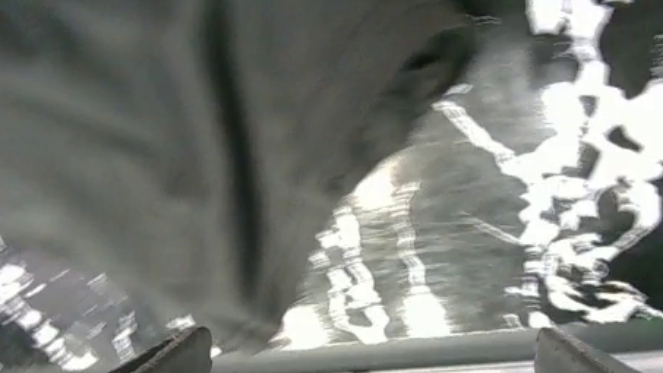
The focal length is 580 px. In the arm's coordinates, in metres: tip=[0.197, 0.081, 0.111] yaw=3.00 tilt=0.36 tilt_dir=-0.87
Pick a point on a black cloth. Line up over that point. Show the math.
Black cloth: at (152, 114)
Spot straight below the gripper: (441, 165)
Gap right in the image ≈ -0.124 m
Gap up in the image ≈ 0.012 m
Image right, in the arm's axes = (cos(yaw), sin(yaw)) = (cos(3.00), sin(3.00)) = (-0.990, 0.141)
Image up, in the arm's axes = (-sin(yaw), cos(yaw)) = (-0.141, -0.990)
Move = gap right · image right + gap up · image up = -0.124 · (-0.990, 0.141) + 0.012 · (-0.141, -0.990) = (0.121, -0.029) m
New position = tip + move = (0.197, 0.081) + (0.121, -0.029) = (0.318, 0.052) m
Distance to move = √(0.121² + (-0.029)²) = 0.124 m
Lined up before moving (within 0.02 m)? 0.124 ≥ 0.02, so no
